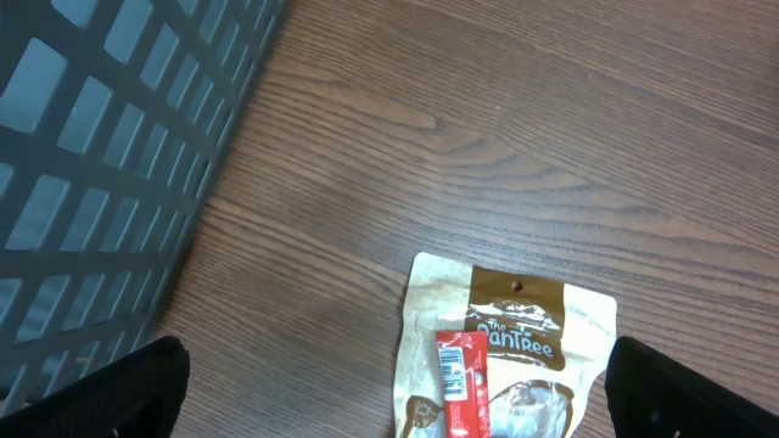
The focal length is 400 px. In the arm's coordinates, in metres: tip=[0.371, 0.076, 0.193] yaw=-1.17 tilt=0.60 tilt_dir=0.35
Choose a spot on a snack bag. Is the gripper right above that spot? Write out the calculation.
Snack bag: pixel (548, 321)
Spot straight below the gripper: (379, 305)
Gap right in the picture ~ 0.118 m
Gap up in the picture ~ -0.010 m
Picture right, in the arm's axes = (cos(yaw), sin(yaw)) = (cos(-1.17), sin(-1.17)) = (0.390, -0.921)
Picture up, in the arm's axes = (-sin(yaw), cos(yaw)) = (0.921, 0.390)
Move = gap right * picture right + gap up * picture up = 0.118 * (0.390, -0.921) + (-0.010) * (0.921, 0.390) = (0.037, -0.113) m
Goal = tip + move = (0.371, 0.076) + (0.037, -0.113) = (0.408, -0.037) m
Distance to move = sqrt(0.037**2 + (-0.113)**2) = 0.119 m
Lined up (within 0.02 m)? 0.119 >= 0.02, so no
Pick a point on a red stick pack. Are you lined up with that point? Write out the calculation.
Red stick pack: pixel (460, 344)
Spot straight below the gripper: (379, 305)
Gap right in the picture ~ 0.054 m
Gap up in the picture ~ -0.024 m
Picture right, in the arm's axes = (cos(yaw), sin(yaw)) = (cos(-1.17), sin(-1.17)) = (0.390, -0.921)
Picture up, in the arm's axes = (-sin(yaw), cos(yaw)) = (0.921, 0.390)
Move = gap right * picture right + gap up * picture up = 0.054 * (0.390, -0.921) + (-0.024) * (0.921, 0.390) = (-0.001, -0.059) m
Goal = tip + move = (0.371, 0.076) + (-0.001, -0.059) = (0.370, 0.017) m
Distance to move = sqrt((-0.001)**2 + (-0.059)**2) = 0.059 m
Lined up (within 0.02 m)? 0.059 >= 0.02, so no
